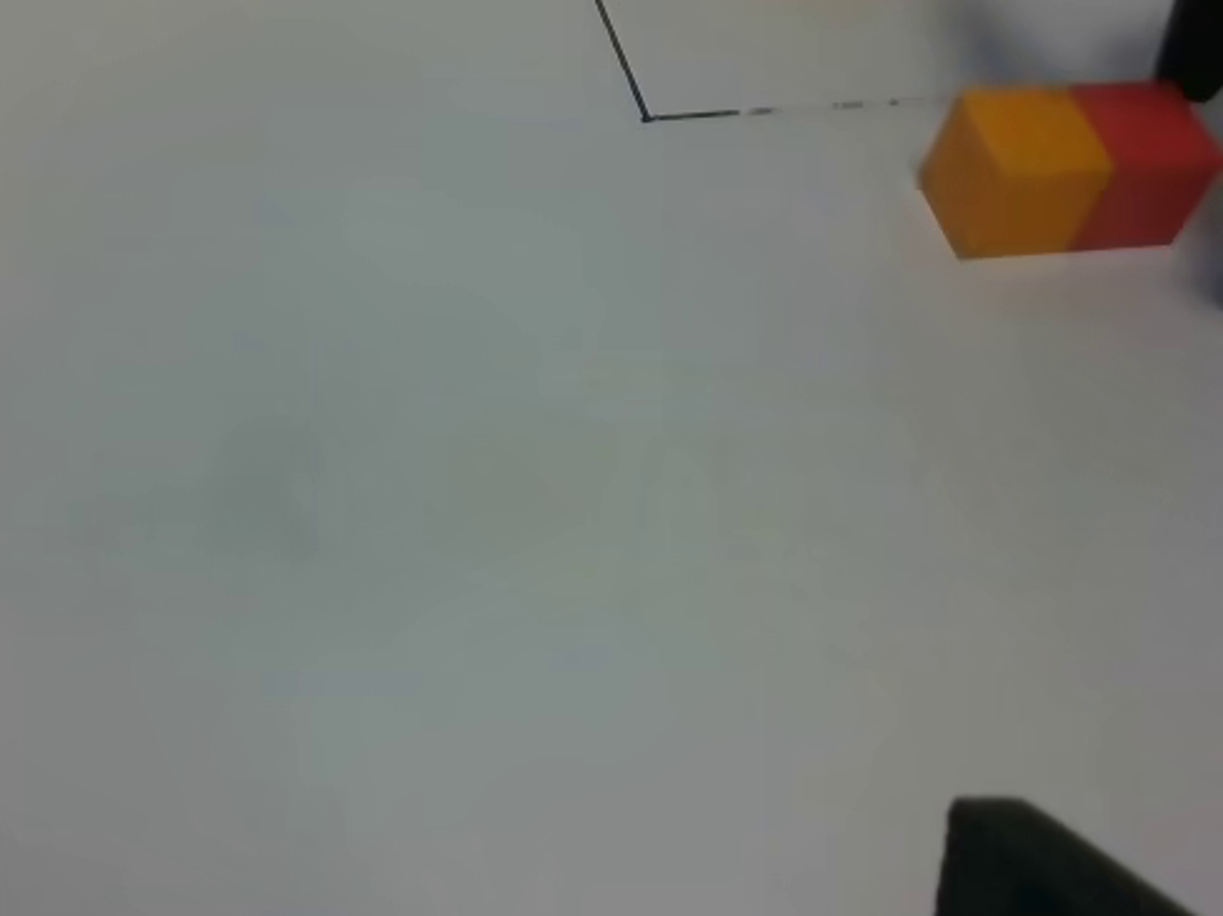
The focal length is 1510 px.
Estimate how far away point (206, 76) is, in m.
0.533
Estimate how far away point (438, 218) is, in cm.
50.0
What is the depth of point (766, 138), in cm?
54.0
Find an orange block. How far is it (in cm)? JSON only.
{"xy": [1014, 176], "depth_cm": 48.3}
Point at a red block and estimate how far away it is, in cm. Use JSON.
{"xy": [1164, 156], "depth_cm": 48.7}
